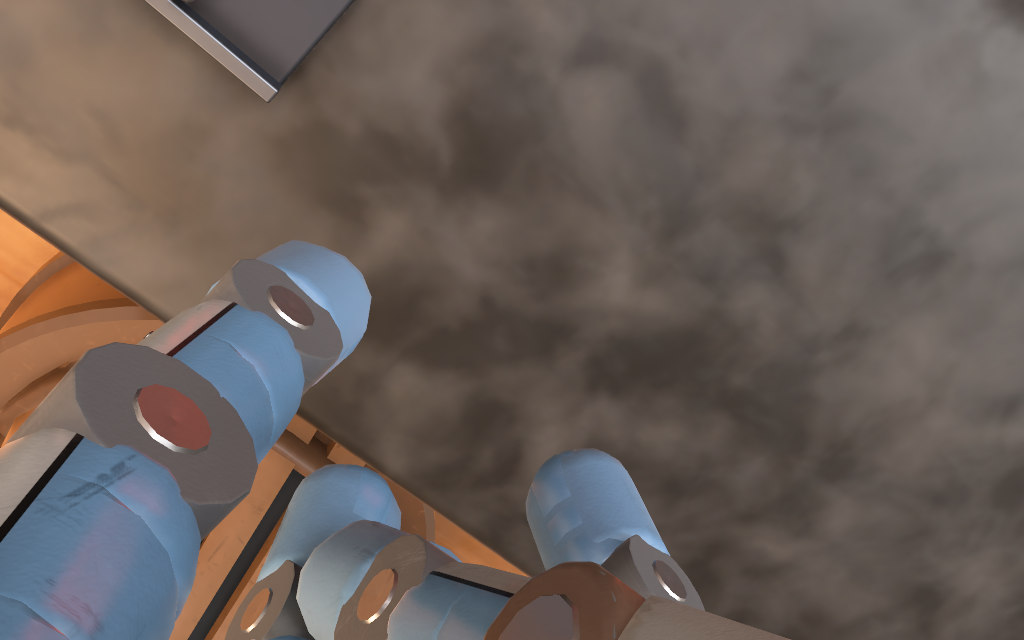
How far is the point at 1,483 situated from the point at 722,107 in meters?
0.30

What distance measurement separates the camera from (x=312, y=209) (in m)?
0.35

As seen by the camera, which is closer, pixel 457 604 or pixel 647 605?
pixel 647 605

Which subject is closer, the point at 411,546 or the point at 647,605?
the point at 647,605

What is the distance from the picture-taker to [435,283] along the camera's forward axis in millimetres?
368

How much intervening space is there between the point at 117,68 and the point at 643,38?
175 millimetres

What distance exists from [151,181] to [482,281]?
123 millimetres

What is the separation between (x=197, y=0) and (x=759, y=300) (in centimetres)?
22.8

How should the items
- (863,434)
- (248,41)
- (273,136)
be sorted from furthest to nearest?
(863,434)
(273,136)
(248,41)

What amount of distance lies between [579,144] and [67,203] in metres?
0.18

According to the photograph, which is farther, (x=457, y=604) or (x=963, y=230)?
(x=963, y=230)

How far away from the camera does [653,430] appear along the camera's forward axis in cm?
40.6

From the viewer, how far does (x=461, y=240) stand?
360mm

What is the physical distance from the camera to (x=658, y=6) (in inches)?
12.75

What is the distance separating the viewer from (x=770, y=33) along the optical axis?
330 mm

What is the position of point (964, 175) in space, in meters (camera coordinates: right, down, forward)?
(0.166, -0.053, 0.360)

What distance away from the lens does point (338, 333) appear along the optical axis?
0.14m

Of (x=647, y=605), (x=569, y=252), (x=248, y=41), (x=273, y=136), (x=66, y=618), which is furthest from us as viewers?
(x=569, y=252)

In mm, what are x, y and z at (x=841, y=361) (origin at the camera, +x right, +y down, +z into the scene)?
(133, 17, 395)

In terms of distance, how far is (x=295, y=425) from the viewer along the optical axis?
104.6 centimetres

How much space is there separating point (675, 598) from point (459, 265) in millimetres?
217

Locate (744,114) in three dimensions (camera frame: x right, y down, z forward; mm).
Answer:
(82, -72, 343)

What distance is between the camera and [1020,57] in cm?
34.0
